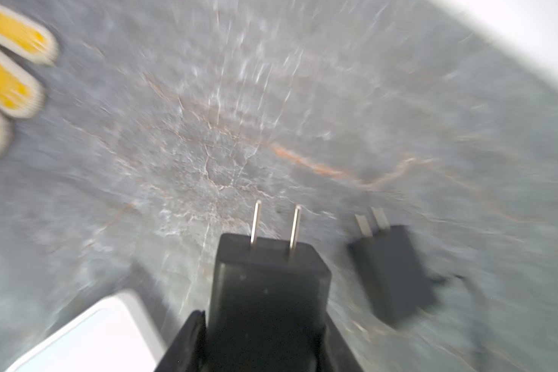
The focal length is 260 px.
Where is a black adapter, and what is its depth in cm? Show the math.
Location: (399, 288)
Opposite edges: (360, 278), (416, 253)
Size in pixels = sqrt((416 - 360)^2 + (278 - 253)^2) = 61 px
True size ≈ 3.7 cm
Depth = focal length * true size / size in pixels = 260 * 3.7 / 61 = 15.8 cm
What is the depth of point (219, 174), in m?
0.19
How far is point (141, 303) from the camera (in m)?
0.17
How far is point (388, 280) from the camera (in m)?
0.15
